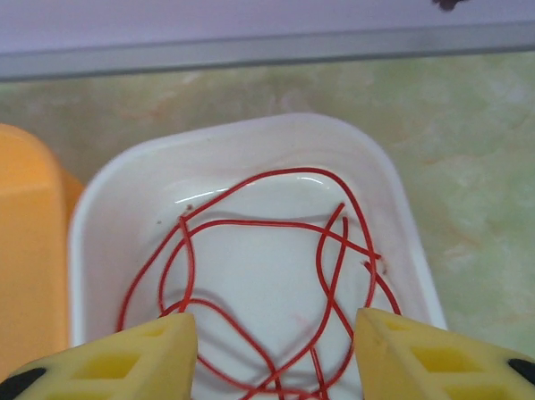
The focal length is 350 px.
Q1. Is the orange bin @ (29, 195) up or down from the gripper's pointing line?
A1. down

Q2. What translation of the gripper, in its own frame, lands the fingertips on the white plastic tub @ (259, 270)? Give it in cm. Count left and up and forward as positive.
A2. (+0.8, -6.5, +11.0)

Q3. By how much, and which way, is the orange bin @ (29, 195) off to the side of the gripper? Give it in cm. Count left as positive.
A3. +16.7

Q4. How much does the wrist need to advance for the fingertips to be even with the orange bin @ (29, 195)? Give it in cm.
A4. 14.5

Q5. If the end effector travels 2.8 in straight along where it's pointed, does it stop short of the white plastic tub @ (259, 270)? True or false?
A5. True

